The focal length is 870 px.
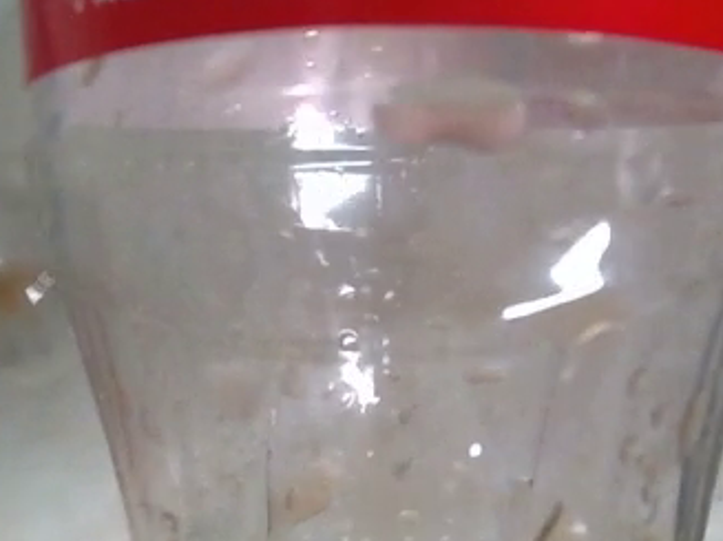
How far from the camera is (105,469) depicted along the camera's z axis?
270 mm

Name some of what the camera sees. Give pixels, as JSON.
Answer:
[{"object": "red-labelled bottle", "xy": [416, 323]}]

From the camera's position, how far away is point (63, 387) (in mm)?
273

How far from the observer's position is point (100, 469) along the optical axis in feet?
0.884

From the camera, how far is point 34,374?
27.2 cm
